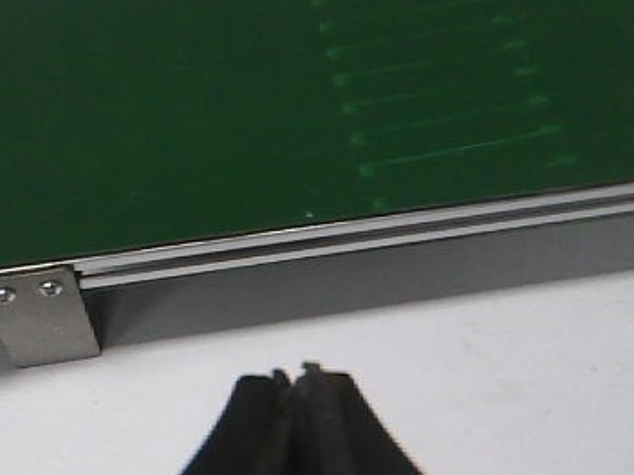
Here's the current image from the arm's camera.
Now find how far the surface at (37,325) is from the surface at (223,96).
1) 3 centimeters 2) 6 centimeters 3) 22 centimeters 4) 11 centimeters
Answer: 4
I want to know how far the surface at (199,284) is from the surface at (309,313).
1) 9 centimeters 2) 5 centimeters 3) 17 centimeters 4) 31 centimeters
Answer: 2
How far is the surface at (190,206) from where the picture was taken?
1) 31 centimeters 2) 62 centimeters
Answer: 1
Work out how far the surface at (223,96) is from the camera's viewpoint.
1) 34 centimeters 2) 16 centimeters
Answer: 1
